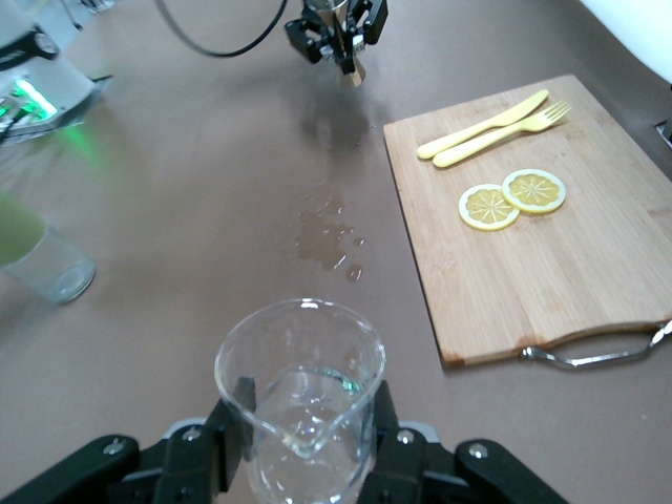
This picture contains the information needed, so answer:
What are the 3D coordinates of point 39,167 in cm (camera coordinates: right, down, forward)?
(-56.5, -16.3, 76.1)

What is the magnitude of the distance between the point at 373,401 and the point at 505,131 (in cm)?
40.0

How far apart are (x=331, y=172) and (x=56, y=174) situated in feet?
1.77

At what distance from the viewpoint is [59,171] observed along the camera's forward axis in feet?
2.39

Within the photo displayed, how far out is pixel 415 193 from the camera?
1.445ft

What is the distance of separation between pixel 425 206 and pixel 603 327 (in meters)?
0.19

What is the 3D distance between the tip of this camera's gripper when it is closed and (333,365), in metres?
0.02

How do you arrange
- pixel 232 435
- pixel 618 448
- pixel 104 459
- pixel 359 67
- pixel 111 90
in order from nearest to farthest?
pixel 104 459
pixel 232 435
pixel 618 448
pixel 359 67
pixel 111 90

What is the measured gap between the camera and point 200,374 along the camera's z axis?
396mm

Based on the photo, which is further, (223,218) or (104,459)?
(223,218)

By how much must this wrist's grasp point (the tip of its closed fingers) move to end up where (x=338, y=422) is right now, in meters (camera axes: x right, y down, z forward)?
(0.011, -0.005, -0.032)

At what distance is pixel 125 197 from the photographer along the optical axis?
0.62 m

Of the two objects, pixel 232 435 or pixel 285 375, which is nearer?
pixel 232 435

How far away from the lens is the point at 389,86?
608 millimetres

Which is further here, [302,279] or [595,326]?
[302,279]

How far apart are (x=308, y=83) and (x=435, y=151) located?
1.046 feet

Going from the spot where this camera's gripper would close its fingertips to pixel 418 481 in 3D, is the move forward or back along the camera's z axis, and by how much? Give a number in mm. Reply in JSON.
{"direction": "back", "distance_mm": 71}

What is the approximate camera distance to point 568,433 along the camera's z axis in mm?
286

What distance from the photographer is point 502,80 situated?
1.791ft

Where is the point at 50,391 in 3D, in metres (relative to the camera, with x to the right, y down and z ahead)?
(-0.310, 0.148, 0.434)

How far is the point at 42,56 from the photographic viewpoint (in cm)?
80.4

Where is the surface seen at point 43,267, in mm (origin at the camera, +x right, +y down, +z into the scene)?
(-348, 16, 475)

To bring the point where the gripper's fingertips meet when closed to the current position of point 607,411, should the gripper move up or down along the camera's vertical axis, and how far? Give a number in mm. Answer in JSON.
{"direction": "down", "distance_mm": 53}

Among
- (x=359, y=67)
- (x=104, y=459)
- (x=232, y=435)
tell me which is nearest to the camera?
(x=104, y=459)

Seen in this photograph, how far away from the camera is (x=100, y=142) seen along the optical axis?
757 millimetres

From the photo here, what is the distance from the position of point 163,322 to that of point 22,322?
21.6 centimetres

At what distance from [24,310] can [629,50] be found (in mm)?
848
